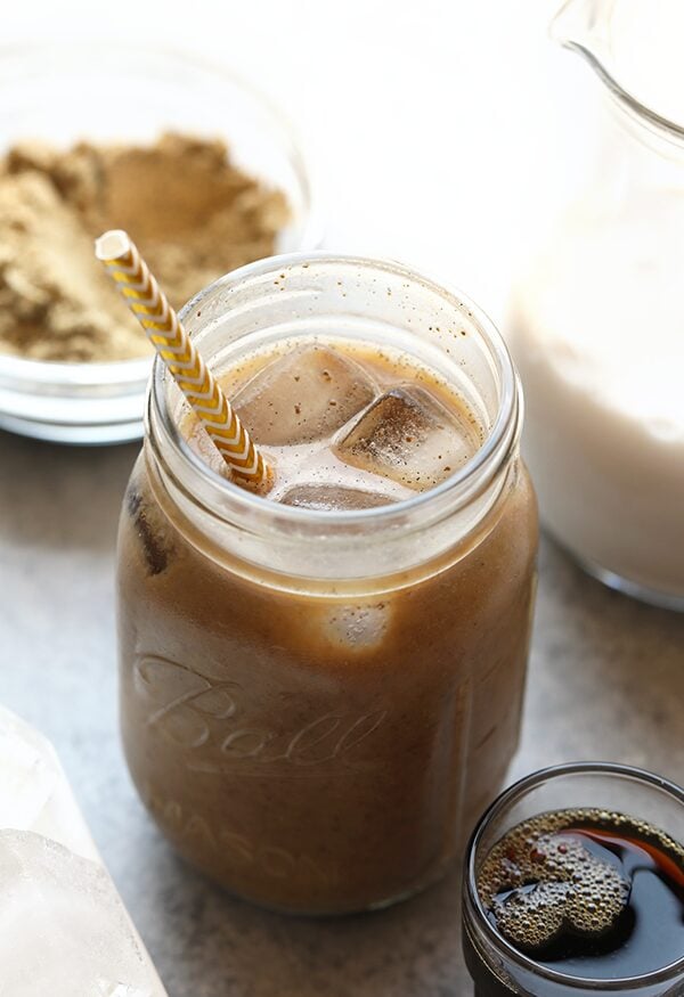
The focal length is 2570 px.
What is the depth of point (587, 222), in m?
0.60
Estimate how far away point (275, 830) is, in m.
0.53
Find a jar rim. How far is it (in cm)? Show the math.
Pixel: (376, 514)
Edge pixels: (151, 391), (520, 425)
Span in pixels = sqrt((520 - 151)^2 + (425 - 391)^2) = 371 px
Physical span ≈ 7.0 cm
Distance from the camera = focal length * physical span / span in pixels = 2570 * 7.0 / 371 = 48.5 cm
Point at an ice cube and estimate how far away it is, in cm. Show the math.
Pixel: (408, 439)
Edge pixels: (341, 438), (478, 441)
Span in pixels = sqrt((478 - 341)^2 + (441 - 438)^2) = 137 px
Physical span ≈ 2.7 cm
Distance from the camera = focal length * physical span / span in pixels = 2570 * 2.7 / 137 = 50.6 cm
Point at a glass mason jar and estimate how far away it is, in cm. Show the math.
Pixel: (324, 619)
Edge pixels: (301, 910), (356, 259)
Span in pixels = sqrt((356 - 301)^2 + (910 - 259)^2) = 653 px
Physical span ≈ 13.0 cm
Distance from the camera = focal length * physical span / span in pixels = 2570 * 13.0 / 653 = 51.2 cm
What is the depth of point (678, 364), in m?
0.57
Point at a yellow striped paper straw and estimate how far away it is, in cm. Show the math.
Pixel: (181, 357)
Edge pixels: (104, 234), (261, 487)
Span in pixels = sqrt((261 - 104)^2 + (487 - 234)^2) = 298 px
Physical span ≈ 5.6 cm
Distance from the camera = focal length * physical span / span in pixels = 2570 * 5.6 / 298 = 48.3 cm
